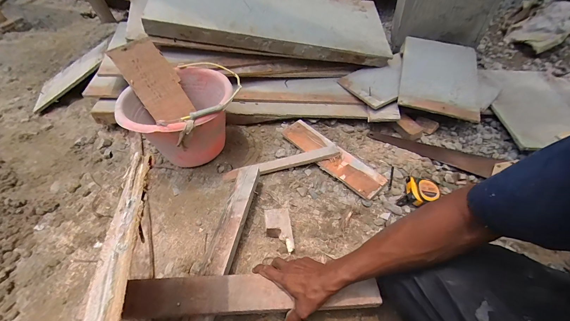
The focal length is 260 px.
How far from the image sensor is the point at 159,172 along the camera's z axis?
2.615 feet

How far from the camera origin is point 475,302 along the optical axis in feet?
1.09

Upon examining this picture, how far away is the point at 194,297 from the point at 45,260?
1.523 ft

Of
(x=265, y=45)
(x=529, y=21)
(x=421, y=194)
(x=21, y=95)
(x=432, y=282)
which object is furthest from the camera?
(x=529, y=21)

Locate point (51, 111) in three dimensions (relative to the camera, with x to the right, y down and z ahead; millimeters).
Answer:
(-919, -193, 1005)

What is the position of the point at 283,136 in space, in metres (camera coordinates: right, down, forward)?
(-0.004, -0.078, 0.838)

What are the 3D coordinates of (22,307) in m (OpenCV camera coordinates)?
(-0.565, 0.316, 0.549)

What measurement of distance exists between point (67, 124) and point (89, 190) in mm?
369

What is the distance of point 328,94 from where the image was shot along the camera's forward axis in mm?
932

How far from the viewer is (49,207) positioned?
0.72m

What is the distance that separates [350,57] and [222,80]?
1.665 ft

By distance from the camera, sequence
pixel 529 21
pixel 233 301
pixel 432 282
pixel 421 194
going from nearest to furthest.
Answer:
pixel 432 282
pixel 233 301
pixel 421 194
pixel 529 21

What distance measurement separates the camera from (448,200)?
0.33 metres

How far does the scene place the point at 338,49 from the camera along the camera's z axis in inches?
35.91

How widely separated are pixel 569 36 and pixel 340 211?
4.901ft

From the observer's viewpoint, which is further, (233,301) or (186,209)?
(186,209)

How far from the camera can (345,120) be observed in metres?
0.91

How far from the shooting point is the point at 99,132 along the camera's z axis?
0.92 meters

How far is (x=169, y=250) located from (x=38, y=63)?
1.42 metres

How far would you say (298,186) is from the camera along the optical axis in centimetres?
71.7

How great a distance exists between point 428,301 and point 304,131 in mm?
581

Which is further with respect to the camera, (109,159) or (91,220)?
(109,159)

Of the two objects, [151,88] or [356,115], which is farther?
[356,115]
